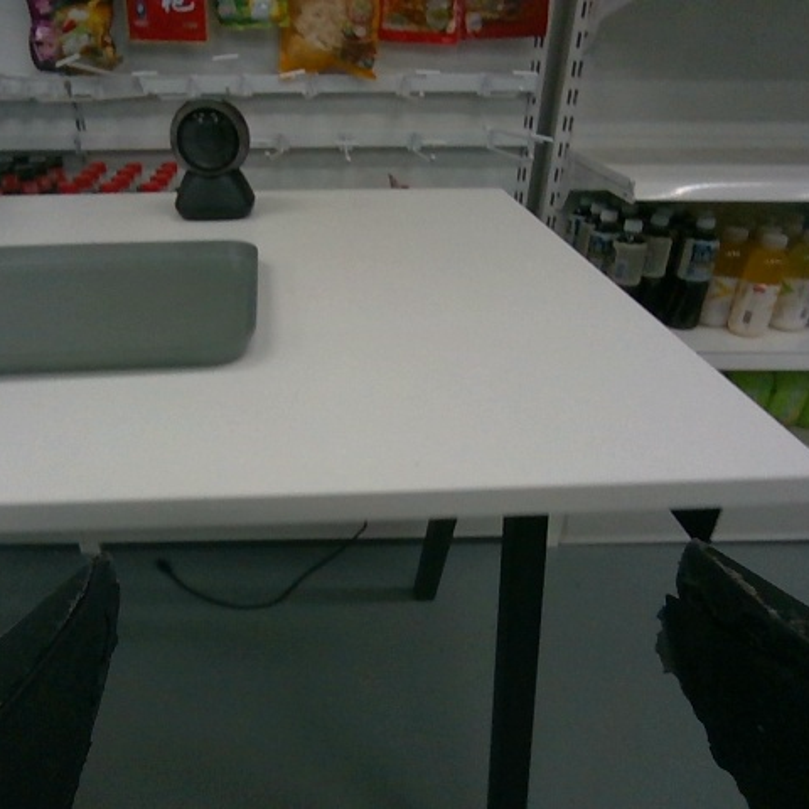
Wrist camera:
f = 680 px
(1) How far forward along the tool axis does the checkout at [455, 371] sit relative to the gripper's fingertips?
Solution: 13.9 inches
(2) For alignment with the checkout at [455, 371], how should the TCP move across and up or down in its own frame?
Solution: 2.9 inches to the right, then 5.5 inches down
